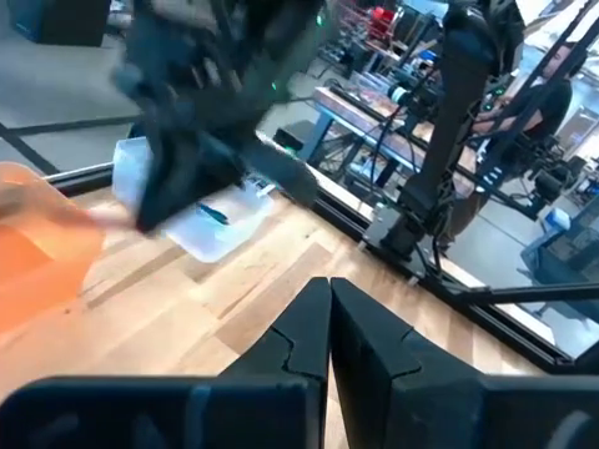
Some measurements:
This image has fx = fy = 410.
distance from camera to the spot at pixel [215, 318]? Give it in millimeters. Approximately 425 mm
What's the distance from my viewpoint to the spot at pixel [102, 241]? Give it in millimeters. Approximately 354 mm
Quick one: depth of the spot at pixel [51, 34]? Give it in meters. Approximately 2.934 m
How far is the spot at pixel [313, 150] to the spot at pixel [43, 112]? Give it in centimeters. Approximately 156.1 cm
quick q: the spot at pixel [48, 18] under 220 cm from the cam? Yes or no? No
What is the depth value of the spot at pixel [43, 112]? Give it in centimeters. Approximately 221.2 cm
